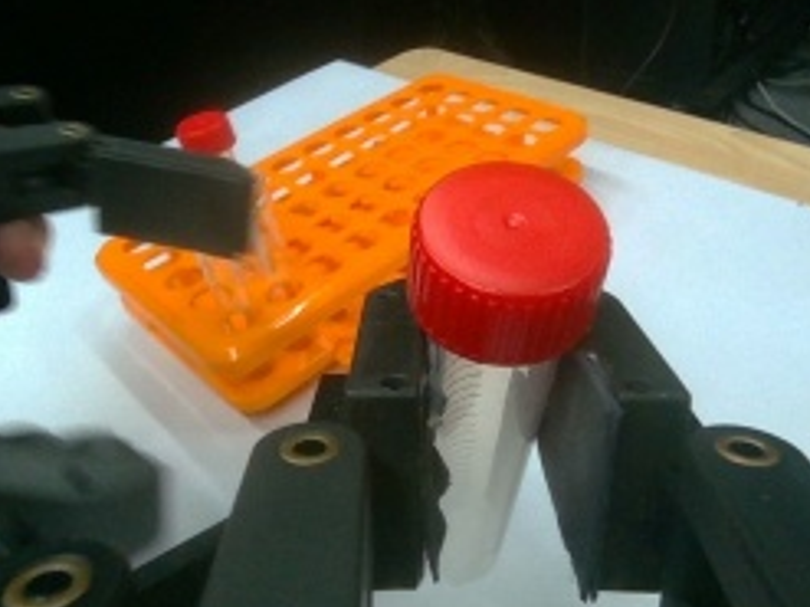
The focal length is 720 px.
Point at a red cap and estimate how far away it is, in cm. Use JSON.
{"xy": [509, 228], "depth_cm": 7.7}
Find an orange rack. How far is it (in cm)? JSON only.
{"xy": [254, 316], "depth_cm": 29.3}
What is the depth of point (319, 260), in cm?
32.2
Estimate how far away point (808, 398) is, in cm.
28.5
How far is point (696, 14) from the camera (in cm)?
143.9
